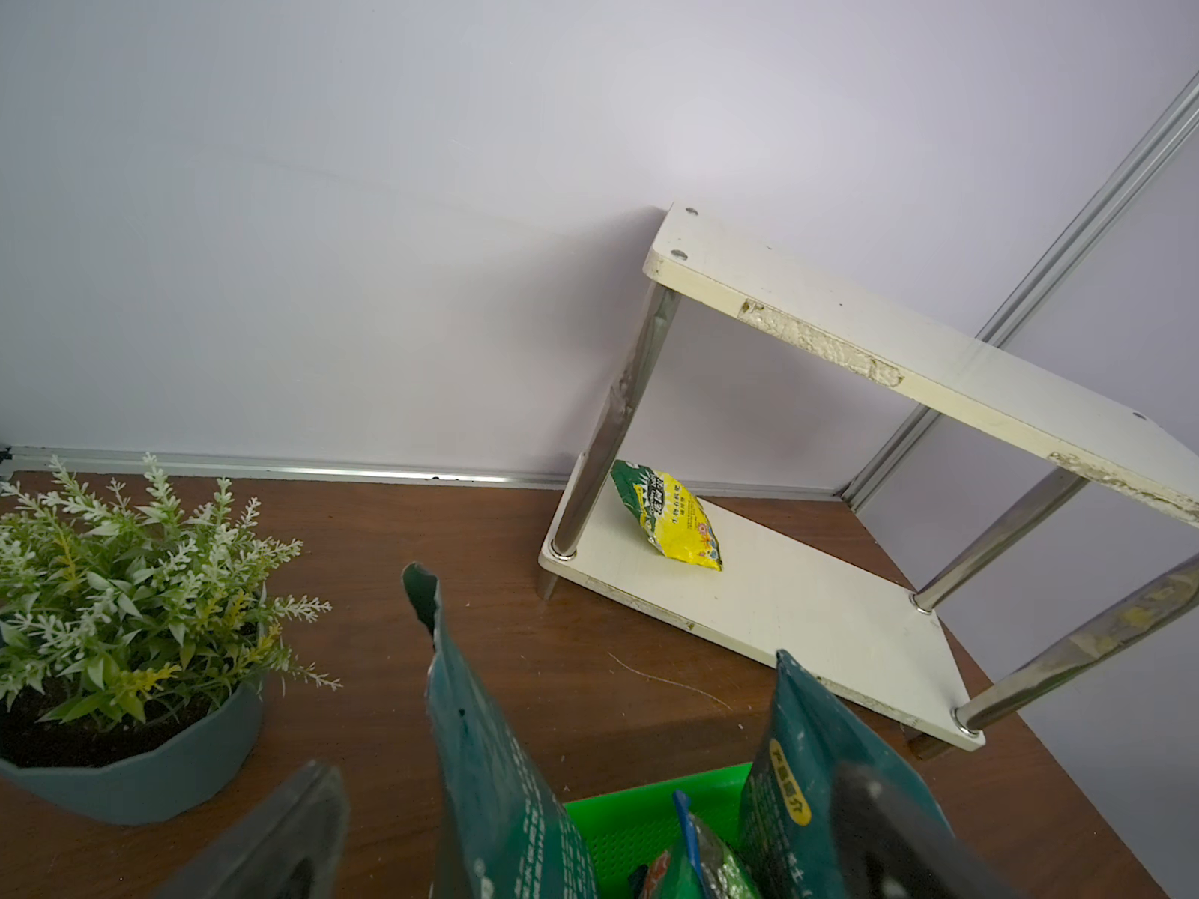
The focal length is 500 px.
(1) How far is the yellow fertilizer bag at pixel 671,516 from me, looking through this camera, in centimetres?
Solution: From where the picture was taken, the yellow fertilizer bag at pixel 671,516 is about 54.9 centimetres away.
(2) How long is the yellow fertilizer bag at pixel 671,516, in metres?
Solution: In real life, the yellow fertilizer bag at pixel 671,516 is about 0.131 metres long.
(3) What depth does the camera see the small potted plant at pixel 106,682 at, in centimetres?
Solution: The camera is separated from the small potted plant at pixel 106,682 by 22.7 centimetres.
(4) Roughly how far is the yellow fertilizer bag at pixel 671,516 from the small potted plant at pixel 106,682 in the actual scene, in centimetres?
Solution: The distance from the yellow fertilizer bag at pixel 671,516 to the small potted plant at pixel 106,682 is 45.2 centimetres.
